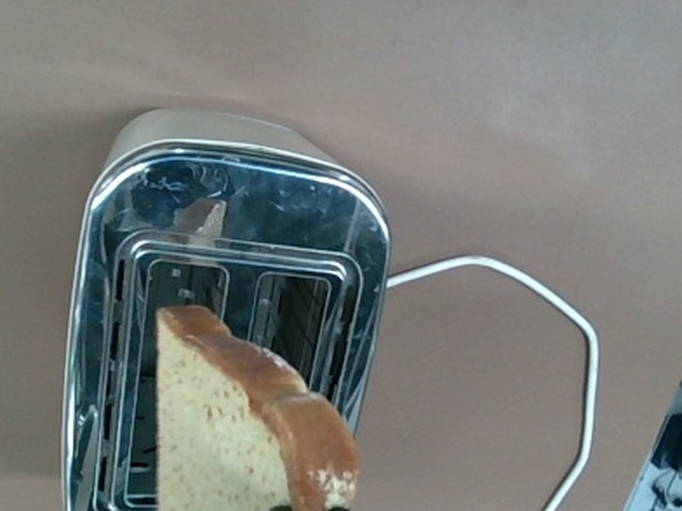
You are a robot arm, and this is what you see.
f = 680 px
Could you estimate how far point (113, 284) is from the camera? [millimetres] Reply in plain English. Seen from the camera, point (113, 284) lies at a depth of 319 mm.
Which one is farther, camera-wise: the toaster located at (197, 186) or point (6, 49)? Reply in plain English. As for the toaster located at (197, 186) and point (6, 49), the farther away is point (6, 49).
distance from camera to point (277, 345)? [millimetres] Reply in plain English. Point (277, 345) is at a depth of 371 mm.
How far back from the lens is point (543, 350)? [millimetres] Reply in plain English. The z-distance from the camera to point (543, 350) is 610 mm.
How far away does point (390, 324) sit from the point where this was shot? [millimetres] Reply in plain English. In camera coordinates, point (390, 324) has a depth of 564 mm.
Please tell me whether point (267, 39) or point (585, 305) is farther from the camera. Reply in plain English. In terms of distance to the camera, between point (267, 39) and point (585, 305) the larger belongs to point (585, 305).
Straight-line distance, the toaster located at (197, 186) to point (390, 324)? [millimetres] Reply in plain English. The estimated distance from point (390, 324) to the toaster located at (197, 186) is 285 mm.
